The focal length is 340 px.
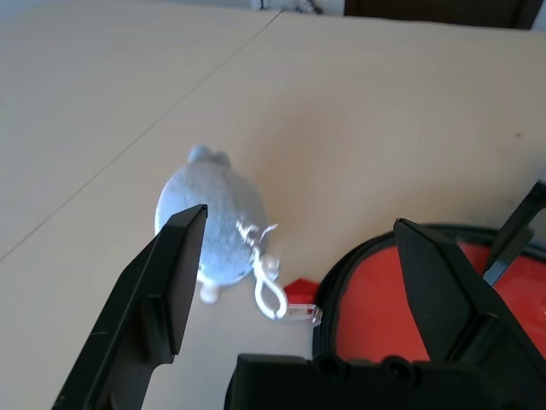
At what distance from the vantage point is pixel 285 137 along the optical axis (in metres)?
0.369

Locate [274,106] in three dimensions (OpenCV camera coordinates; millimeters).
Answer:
(1, -122, 410)

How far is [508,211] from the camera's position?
26.7 cm

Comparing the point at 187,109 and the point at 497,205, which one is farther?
the point at 187,109

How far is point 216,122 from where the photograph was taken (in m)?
0.397

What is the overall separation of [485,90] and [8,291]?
513mm

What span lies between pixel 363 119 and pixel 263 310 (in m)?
0.247

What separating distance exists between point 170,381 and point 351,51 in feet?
1.535

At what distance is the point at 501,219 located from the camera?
26.3cm

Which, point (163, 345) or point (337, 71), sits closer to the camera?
point (163, 345)

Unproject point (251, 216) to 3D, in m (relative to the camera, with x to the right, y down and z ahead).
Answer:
(-0.014, 0.006, 0.205)

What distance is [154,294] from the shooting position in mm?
76

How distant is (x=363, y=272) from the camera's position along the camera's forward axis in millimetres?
237

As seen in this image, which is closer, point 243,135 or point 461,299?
point 461,299

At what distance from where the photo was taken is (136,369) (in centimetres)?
7.4

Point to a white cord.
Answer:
(269,295)

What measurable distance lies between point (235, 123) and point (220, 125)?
0.018m

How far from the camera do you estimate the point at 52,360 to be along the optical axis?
225 millimetres
